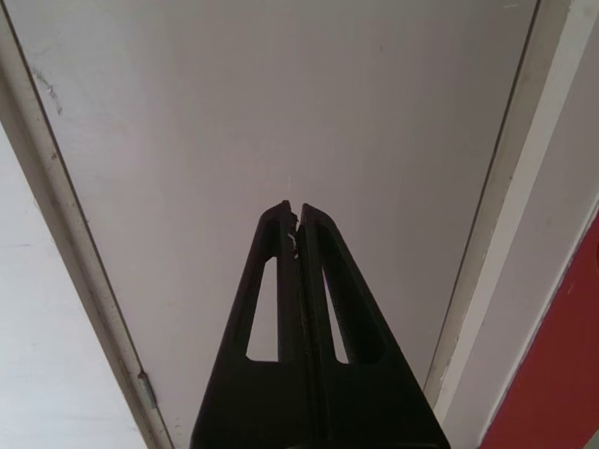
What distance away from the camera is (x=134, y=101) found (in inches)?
19.41

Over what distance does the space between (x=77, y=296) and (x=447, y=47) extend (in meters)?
0.543

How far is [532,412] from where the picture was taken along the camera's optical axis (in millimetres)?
780

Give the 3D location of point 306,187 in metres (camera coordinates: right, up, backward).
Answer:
(0.008, 0.045, -0.590)

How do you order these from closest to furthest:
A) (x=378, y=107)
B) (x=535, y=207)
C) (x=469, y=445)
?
(x=378, y=107), (x=535, y=207), (x=469, y=445)

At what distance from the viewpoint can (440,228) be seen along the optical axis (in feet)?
2.160

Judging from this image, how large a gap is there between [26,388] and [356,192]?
2.053ft

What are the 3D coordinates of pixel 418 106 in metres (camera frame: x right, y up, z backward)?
(0.129, 0.129, -0.540)

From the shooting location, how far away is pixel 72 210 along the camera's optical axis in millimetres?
569

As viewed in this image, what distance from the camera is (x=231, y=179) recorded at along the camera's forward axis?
0.568 metres

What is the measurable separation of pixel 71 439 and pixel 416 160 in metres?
0.800

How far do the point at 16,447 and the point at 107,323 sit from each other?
16.31 inches

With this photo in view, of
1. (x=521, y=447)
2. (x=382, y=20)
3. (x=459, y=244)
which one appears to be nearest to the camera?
(x=382, y=20)

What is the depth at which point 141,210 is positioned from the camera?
581 millimetres

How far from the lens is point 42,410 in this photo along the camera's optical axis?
0.784 meters

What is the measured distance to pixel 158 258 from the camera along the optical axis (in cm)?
63.2

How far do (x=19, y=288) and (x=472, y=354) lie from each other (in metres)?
0.694

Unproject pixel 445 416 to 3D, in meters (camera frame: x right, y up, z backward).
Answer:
(0.276, -0.365, -0.916)

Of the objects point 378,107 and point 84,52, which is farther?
point 378,107

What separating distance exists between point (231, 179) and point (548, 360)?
536mm

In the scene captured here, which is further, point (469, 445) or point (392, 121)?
point (469, 445)

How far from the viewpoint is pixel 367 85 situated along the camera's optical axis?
518 mm

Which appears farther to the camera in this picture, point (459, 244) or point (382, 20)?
point (459, 244)
